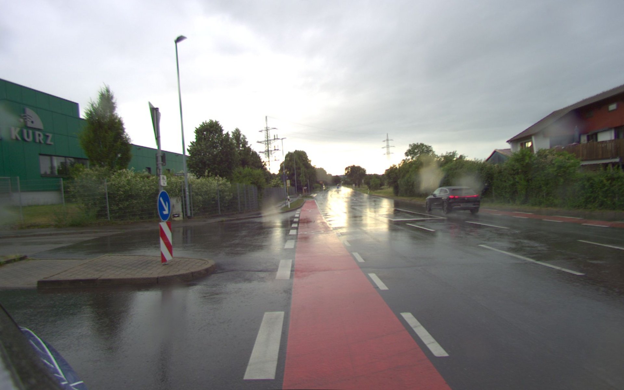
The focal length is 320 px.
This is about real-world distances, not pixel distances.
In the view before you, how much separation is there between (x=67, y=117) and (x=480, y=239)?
2966 cm

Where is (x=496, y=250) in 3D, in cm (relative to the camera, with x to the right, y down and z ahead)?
(457, 132, 780)

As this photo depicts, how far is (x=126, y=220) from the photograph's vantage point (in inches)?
684

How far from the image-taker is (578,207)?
55.7ft

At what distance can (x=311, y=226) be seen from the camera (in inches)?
608

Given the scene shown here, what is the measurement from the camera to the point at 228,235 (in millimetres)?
22371

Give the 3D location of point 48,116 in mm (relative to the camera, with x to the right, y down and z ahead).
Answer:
(-18484, -5410, 23220)

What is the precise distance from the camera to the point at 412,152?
78511 millimetres

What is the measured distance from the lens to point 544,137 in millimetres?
29679

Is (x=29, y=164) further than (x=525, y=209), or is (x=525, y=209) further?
(x=29, y=164)

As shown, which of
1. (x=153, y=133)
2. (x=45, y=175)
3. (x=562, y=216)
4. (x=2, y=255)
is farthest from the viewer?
(x=45, y=175)

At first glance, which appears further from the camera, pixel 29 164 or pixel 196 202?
pixel 29 164

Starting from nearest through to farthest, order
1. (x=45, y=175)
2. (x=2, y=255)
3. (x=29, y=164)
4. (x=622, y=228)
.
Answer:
1. (x=2, y=255)
2. (x=622, y=228)
3. (x=29, y=164)
4. (x=45, y=175)

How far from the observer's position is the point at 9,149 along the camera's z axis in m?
20.2

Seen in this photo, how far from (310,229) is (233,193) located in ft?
37.8

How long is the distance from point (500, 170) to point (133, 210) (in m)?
24.4

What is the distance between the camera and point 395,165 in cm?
4921

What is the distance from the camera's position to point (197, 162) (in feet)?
87.1

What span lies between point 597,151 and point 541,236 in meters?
10.5

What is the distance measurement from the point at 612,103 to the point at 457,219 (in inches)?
776

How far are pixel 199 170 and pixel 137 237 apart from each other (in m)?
10.1

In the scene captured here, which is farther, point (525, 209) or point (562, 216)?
point (525, 209)

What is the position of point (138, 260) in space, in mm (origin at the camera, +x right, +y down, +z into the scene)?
(-8908, 3420, 17117)
